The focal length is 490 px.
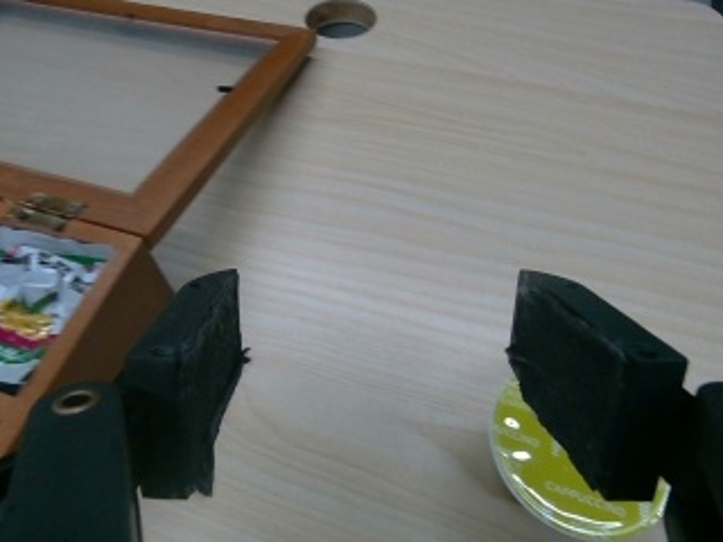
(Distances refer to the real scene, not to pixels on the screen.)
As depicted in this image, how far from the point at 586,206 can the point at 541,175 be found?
28mm

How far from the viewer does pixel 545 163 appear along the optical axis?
265mm

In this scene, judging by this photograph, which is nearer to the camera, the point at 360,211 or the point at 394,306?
the point at 394,306

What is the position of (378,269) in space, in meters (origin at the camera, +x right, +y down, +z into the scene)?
(0.008, -0.001, 0.228)

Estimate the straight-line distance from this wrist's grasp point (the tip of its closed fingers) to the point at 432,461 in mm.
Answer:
98

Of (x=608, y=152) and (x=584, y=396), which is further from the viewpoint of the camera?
(x=608, y=152)

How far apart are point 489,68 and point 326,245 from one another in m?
0.165

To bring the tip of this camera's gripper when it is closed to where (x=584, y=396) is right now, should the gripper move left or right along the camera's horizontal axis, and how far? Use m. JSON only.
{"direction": "right", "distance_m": 0.032}

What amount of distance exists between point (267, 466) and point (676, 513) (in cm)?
14.2

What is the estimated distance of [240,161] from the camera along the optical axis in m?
0.263

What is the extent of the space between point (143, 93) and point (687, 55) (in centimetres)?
34.0

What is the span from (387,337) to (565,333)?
0.133 m

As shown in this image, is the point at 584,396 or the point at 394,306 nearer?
the point at 584,396

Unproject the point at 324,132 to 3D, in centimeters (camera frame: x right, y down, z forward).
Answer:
(-2.1, -7.8, 27.6)

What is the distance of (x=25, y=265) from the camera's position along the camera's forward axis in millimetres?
170

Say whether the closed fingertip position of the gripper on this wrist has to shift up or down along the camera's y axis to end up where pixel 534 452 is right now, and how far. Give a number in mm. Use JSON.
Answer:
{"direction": "down", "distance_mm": 48}

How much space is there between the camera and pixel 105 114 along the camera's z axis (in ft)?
0.921

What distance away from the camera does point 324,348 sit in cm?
20.6

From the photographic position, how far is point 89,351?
0.155 metres

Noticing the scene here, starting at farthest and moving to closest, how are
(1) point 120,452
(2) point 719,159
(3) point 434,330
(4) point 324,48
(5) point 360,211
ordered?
(4) point 324,48 > (2) point 719,159 > (5) point 360,211 > (3) point 434,330 > (1) point 120,452

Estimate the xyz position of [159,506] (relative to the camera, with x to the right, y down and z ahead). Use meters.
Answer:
(-0.073, 0.085, 0.171)

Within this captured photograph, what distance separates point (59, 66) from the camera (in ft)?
0.999

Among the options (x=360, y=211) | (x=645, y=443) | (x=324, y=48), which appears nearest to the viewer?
(x=645, y=443)

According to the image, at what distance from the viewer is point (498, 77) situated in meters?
0.304

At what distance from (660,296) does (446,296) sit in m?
0.094

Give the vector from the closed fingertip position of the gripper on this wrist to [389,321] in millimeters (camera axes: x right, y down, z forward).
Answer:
(10, 16, 101)

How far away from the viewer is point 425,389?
198mm
